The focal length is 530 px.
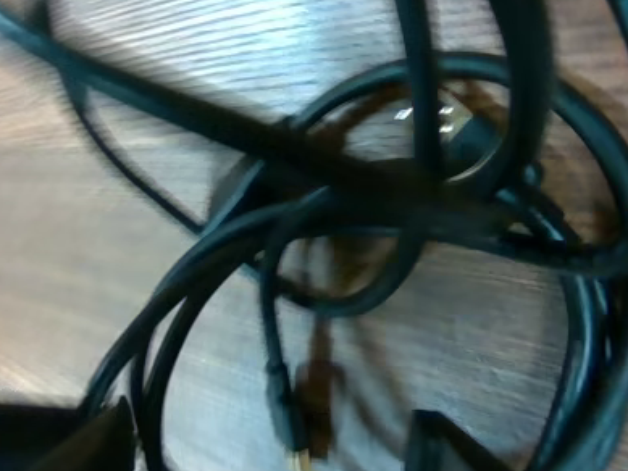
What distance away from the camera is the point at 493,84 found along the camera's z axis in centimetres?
11.8

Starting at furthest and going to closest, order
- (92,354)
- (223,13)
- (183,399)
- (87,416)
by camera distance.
1. (92,354)
2. (183,399)
3. (223,13)
4. (87,416)

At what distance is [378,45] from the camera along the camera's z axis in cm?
13.2

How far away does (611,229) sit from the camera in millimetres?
110

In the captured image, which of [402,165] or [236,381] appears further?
[236,381]

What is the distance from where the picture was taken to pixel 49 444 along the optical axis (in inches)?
4.65

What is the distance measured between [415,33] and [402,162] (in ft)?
0.100

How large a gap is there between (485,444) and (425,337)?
30 mm

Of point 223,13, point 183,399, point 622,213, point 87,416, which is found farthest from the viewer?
point 183,399

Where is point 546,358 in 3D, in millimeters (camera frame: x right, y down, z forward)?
(53, 28, 122)

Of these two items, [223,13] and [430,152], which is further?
[223,13]

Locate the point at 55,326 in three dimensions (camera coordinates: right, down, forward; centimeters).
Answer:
(-13.4, 4.7, 26.1)

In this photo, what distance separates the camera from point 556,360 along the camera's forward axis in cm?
12.1

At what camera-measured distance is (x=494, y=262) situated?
0.410 feet

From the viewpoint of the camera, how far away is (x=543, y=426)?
12.4 cm

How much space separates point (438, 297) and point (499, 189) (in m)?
0.034

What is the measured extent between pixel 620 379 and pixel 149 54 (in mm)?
170

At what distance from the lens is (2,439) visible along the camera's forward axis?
113 millimetres

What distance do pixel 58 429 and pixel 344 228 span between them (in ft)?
0.292

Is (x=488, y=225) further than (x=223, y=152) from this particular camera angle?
No

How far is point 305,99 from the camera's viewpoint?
14.8 cm

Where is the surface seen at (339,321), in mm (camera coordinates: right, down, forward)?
(7, 25, 154)
